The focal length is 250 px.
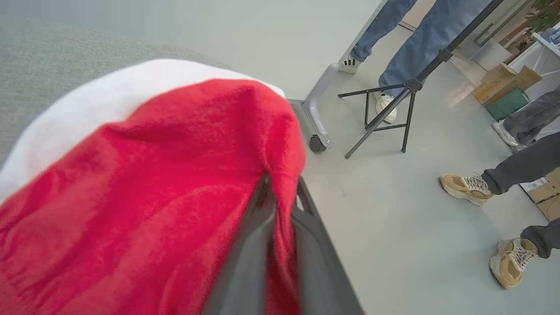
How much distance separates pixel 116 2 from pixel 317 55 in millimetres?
503

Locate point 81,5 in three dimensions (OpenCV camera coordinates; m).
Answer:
(-0.346, -0.266, 0.406)

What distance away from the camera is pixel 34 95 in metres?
0.159

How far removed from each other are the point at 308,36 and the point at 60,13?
0.525 meters

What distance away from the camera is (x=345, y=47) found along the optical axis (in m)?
0.733

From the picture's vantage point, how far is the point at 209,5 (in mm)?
493

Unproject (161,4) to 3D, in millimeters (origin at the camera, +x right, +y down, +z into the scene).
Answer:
(-225, -293, 457)

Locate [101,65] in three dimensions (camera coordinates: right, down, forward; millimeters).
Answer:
(-154, -80, 205)

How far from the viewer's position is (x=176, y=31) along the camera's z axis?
0.506 m

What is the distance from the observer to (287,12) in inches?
22.56

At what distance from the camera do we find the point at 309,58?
71.9 cm

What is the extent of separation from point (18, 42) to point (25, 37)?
1.1 cm

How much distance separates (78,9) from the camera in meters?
0.406

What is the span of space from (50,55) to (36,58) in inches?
0.43

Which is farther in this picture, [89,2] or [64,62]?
[89,2]

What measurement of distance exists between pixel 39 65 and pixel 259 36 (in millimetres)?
492

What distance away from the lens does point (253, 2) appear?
52.3 centimetres

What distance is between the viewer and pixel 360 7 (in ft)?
2.102

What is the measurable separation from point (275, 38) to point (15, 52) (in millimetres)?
533
